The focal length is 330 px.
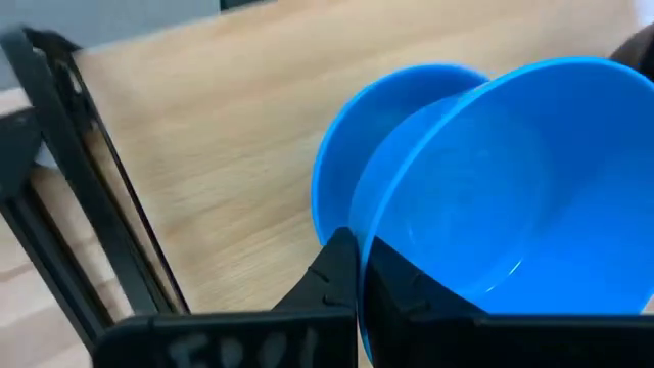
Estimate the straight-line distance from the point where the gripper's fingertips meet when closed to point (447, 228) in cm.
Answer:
5.4

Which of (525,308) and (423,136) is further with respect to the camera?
(525,308)

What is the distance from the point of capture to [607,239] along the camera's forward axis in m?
0.13

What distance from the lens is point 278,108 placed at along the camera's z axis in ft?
0.69

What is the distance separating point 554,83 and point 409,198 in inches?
2.48

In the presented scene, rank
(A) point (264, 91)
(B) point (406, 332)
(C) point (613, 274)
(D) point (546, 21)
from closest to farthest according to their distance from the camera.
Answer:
(B) point (406, 332)
(C) point (613, 274)
(A) point (264, 91)
(D) point (546, 21)

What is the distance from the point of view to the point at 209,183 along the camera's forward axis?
0.678 feet

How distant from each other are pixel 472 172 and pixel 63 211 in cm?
34.9

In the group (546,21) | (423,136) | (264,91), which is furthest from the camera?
(546,21)

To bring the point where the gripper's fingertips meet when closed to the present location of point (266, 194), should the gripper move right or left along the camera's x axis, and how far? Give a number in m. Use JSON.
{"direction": "left", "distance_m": 0.051}

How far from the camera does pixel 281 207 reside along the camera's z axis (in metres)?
0.22

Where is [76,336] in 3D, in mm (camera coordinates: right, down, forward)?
(-248, 147, 319)

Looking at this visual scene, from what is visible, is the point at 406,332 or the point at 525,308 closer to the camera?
the point at 406,332

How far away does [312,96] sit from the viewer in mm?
215

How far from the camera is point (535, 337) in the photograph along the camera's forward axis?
0.119 ft

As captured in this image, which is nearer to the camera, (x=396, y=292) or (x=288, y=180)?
(x=396, y=292)

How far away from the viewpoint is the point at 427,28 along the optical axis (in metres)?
0.23

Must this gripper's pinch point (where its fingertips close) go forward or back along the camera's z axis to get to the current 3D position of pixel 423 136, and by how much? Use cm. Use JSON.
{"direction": "back", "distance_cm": 2.1}

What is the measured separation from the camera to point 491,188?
142 mm

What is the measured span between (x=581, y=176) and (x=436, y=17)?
0.15 metres

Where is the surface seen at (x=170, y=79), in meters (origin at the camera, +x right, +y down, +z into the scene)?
(-0.097, -0.065, 0.199)

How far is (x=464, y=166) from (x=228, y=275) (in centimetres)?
15.6

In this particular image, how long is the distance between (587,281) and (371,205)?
0.11m

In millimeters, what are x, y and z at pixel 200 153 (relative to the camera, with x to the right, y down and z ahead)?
(-80, -20, 205)

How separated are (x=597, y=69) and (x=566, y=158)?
4.9 centimetres

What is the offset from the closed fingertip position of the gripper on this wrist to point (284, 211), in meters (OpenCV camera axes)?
(-0.040, -0.003, 0.107)

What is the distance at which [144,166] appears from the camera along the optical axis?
19.6 centimetres
